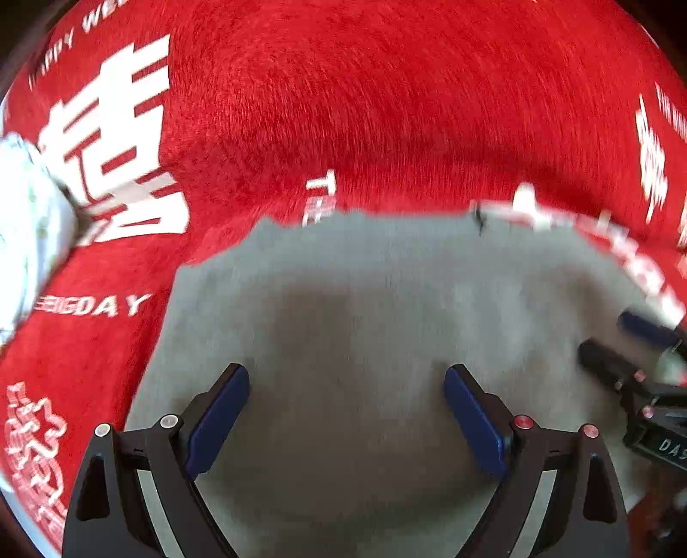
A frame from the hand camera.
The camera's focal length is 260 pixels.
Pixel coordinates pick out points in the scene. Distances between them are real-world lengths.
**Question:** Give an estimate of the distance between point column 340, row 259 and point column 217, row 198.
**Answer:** 197 millimetres

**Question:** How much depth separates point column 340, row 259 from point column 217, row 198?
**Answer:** 90 millimetres

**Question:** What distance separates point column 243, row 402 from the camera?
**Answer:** 110 millimetres

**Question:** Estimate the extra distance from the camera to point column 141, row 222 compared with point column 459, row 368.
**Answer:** 168 millimetres

